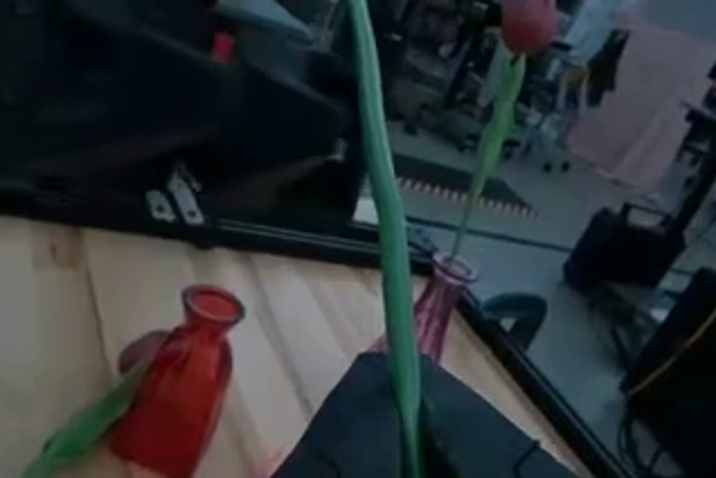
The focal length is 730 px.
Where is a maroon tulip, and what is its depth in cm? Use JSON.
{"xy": [530, 7], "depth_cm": 48.4}
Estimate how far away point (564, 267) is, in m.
3.423
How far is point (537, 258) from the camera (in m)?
3.470
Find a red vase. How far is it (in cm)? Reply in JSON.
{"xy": [165, 431], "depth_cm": 42.3}
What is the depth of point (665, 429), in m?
2.336
